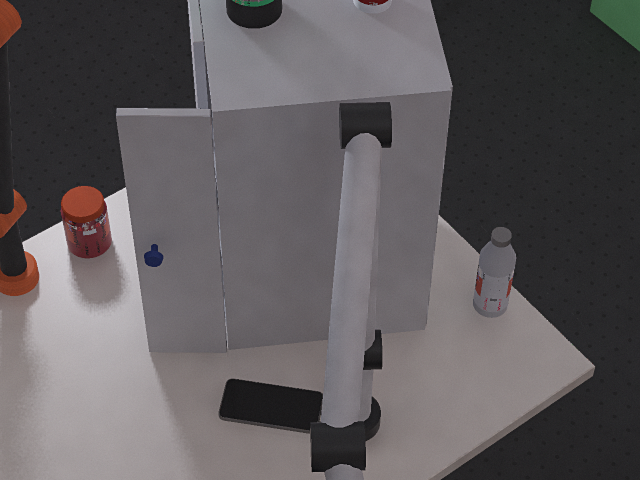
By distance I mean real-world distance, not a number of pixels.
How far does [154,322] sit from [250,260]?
0.203 metres

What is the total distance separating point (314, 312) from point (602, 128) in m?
1.524

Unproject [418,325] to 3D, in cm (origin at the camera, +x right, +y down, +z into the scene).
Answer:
(15.4, 13.4, 237.3)

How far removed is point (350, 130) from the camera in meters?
1.832

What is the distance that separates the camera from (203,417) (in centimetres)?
228.0

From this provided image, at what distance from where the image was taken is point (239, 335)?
2330 millimetres

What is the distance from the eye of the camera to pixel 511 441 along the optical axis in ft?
10.091

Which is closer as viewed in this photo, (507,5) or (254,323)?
(254,323)

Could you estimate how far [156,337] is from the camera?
2318 mm

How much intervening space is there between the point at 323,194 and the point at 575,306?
133.2 cm

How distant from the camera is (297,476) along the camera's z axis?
7.278 feet

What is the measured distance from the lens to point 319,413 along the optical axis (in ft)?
7.470

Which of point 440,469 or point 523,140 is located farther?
point 523,140

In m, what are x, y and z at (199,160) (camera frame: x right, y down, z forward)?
(-0.159, -0.105, 1.998)

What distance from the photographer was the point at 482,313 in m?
2.398

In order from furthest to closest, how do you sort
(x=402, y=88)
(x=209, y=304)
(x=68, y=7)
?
(x=68, y=7), (x=209, y=304), (x=402, y=88)

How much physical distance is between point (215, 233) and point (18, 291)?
17.67 inches
